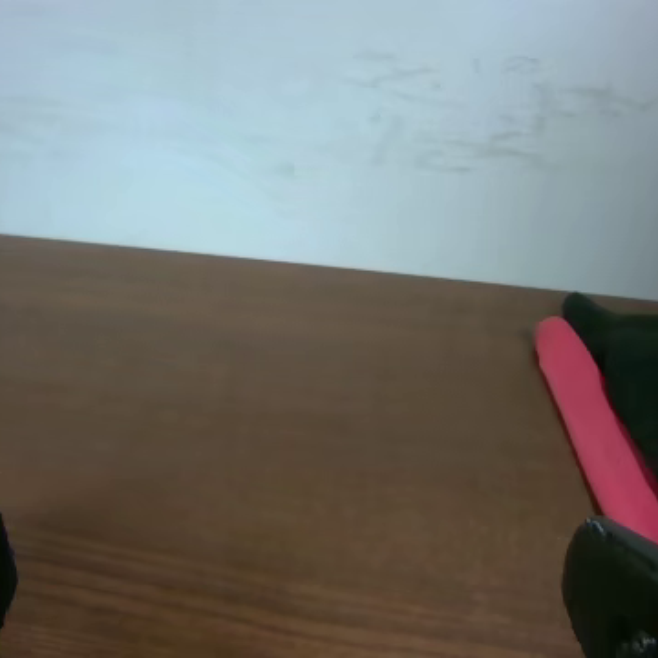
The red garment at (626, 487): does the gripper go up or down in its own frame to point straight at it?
down

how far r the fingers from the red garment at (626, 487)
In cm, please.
33.4

